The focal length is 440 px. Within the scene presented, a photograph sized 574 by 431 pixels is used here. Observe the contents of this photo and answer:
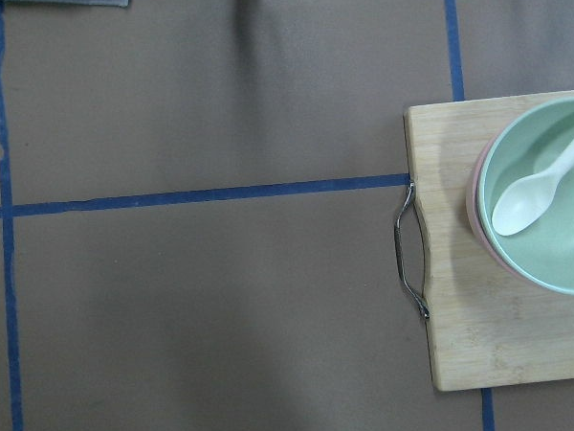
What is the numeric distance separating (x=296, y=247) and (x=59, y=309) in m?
0.21

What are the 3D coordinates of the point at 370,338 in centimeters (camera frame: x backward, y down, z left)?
(-37.9, 10.6, -7.2)

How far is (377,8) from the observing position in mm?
393

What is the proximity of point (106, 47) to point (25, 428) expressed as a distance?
0.34 meters

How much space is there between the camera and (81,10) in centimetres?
39.4

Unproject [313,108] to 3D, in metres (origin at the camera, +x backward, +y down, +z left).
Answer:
(-0.389, -0.094, -0.023)

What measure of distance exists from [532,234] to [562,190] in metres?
0.04

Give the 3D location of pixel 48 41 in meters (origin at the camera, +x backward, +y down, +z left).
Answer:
(-0.393, -0.154, 0.211)

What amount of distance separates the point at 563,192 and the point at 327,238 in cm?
19.1

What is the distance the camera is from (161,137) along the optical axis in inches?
15.29

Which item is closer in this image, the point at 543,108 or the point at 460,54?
the point at 543,108

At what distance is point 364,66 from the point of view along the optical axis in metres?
0.39

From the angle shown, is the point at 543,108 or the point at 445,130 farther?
the point at 445,130

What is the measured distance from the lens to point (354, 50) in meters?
0.39

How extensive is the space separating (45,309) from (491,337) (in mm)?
379

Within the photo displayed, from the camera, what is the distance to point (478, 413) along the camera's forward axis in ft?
1.23

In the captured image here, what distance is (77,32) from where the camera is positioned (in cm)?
39.3

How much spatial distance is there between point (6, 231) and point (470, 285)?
1.312 ft

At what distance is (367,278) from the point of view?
1.252ft

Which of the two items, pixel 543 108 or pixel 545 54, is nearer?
pixel 543 108

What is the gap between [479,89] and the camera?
389 mm
